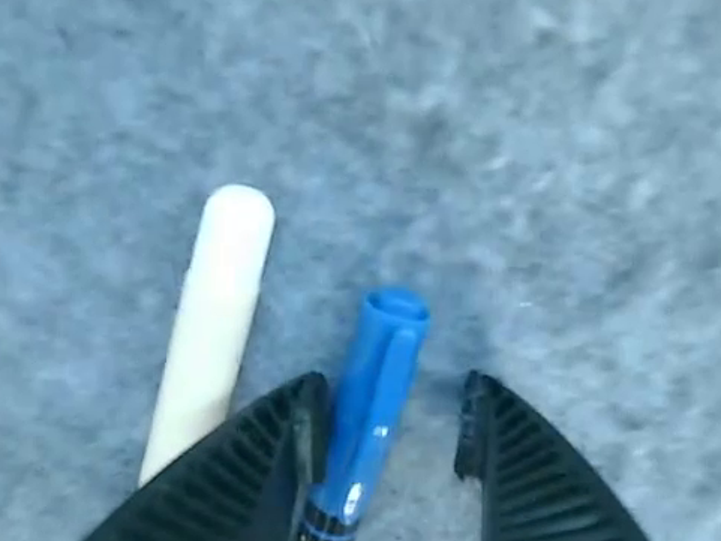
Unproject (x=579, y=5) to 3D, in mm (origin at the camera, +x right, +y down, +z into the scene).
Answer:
(34, -41, 103)

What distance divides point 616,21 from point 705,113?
2.0 centimetres

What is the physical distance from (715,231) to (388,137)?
5.6 centimetres

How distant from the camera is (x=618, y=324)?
0.117m

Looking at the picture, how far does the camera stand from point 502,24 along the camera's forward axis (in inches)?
4.12

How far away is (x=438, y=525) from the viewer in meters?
0.131

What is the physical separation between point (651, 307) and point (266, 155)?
0.071 m

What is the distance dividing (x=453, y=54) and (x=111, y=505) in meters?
0.108

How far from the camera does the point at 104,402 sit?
130mm

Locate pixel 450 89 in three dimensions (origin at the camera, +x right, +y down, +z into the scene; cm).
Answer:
(1.4, -2.9, 10.8)

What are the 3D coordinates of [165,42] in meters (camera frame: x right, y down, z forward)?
(-0.031, -0.037, 0.110)

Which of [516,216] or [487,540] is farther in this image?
[516,216]

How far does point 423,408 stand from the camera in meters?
0.125

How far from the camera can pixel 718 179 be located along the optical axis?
0.108m

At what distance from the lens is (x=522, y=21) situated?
10.4 centimetres

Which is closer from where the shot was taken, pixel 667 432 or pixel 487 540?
pixel 487 540

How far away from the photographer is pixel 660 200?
11.0 cm

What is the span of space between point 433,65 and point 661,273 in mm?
52

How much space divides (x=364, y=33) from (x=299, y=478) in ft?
0.240

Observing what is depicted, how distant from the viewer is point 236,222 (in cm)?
11.0
